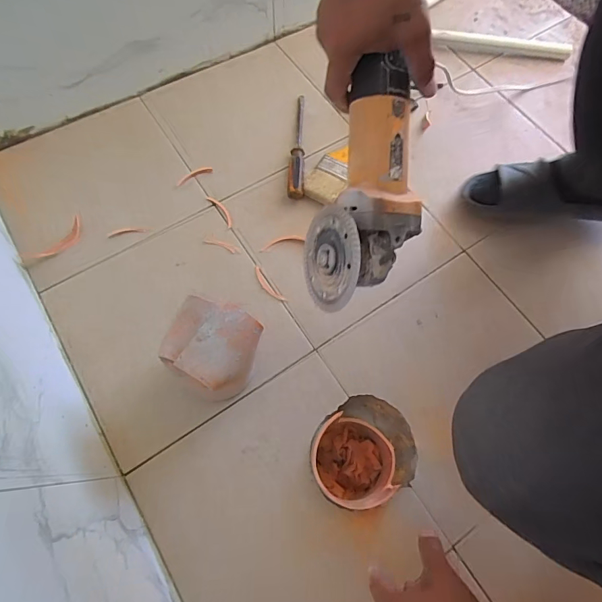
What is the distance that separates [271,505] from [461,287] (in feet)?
1.372

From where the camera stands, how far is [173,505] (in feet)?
1.637

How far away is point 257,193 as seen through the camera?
2.210 feet

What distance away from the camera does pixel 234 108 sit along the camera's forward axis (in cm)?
75.5

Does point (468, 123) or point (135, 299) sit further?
point (468, 123)

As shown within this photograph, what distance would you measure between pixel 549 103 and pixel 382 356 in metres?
0.606

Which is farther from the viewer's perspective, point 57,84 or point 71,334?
point 57,84

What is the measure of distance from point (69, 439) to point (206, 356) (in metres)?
0.172

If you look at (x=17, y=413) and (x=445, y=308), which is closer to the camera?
(x=17, y=413)

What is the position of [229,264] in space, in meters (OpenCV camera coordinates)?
(-0.112, -0.058, 0.625)

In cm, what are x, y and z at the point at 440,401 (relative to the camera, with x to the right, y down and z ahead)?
(19.1, 13.8, 54.9)

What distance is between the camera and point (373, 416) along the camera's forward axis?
0.583m

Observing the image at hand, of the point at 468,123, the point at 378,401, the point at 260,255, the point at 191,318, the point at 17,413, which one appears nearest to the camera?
the point at 17,413

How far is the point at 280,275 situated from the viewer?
0.617 metres

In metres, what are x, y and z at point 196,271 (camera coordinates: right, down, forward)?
(-0.164, -0.046, 0.621)

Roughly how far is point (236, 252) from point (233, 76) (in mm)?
386

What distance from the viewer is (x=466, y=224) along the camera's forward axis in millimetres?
654

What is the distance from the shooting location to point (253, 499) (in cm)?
51.0

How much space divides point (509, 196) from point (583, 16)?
1.873 ft

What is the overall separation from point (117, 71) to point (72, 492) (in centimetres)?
65.8

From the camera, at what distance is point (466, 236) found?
0.652 meters

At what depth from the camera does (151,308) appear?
0.600 meters

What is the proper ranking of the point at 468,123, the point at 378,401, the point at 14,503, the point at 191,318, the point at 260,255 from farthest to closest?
the point at 468,123
the point at 260,255
the point at 378,401
the point at 191,318
the point at 14,503
